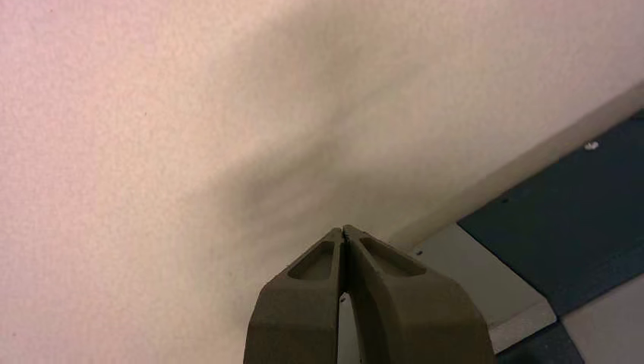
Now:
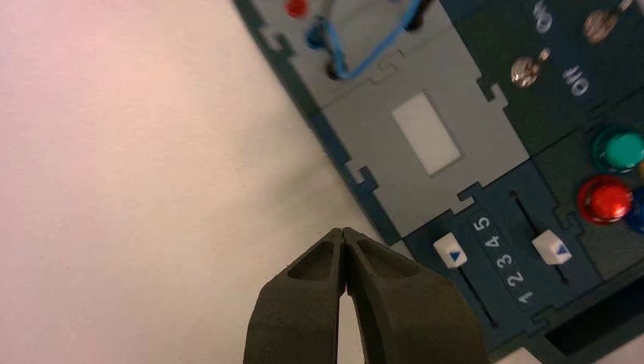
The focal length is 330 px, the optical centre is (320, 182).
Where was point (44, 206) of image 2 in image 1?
out of view
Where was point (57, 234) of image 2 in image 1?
out of view
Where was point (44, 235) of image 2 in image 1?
out of view
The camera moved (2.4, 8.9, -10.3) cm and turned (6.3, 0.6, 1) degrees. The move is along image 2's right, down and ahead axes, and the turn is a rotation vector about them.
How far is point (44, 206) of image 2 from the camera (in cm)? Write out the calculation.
Match in image 1: out of view, so can't triangulate
Estimated depth ≈ 21.4 cm
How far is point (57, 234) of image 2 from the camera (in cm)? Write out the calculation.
Match in image 1: out of view, so can't triangulate
Estimated depth ≈ 21.6 cm
